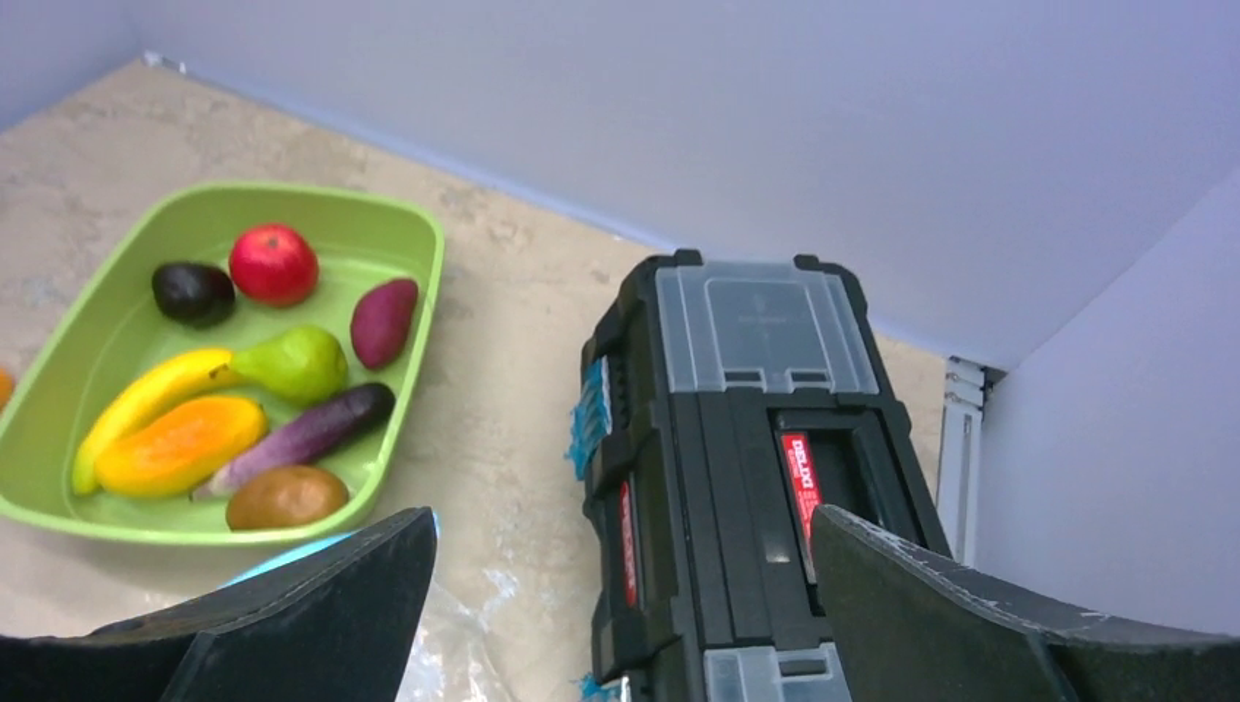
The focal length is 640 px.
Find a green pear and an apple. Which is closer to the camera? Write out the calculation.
Green pear: pixel (294, 364), depth ≈ 52.6 cm
Apple: pixel (272, 262), depth ≈ 58.8 cm
Depths: 52.6 < 58.8
Closer: green pear
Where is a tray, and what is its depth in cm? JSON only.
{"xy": [376, 240], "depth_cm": 65.9}
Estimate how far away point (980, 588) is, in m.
0.09
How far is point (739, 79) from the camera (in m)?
0.59
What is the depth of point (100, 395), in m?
0.53
